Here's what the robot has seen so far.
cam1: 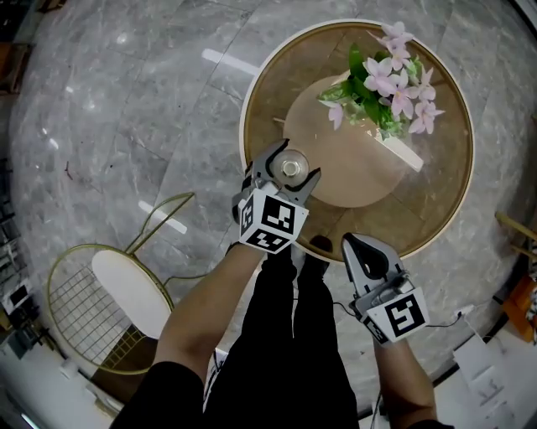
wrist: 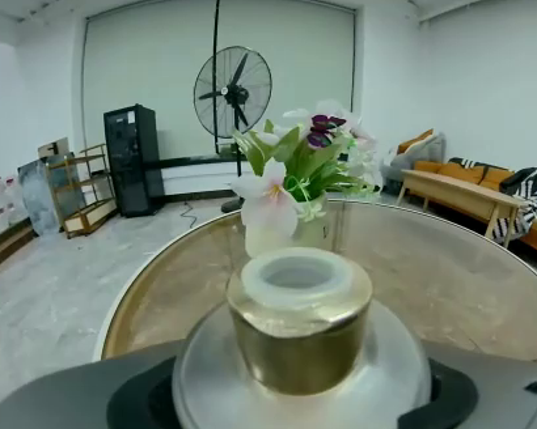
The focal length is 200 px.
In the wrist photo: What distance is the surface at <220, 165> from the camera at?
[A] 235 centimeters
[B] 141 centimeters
A
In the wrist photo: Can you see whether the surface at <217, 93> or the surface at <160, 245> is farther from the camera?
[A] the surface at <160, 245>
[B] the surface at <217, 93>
B
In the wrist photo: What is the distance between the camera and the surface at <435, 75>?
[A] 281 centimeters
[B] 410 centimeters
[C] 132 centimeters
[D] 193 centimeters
D
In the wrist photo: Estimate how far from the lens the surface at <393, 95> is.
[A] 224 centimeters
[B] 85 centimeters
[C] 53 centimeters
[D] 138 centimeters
A
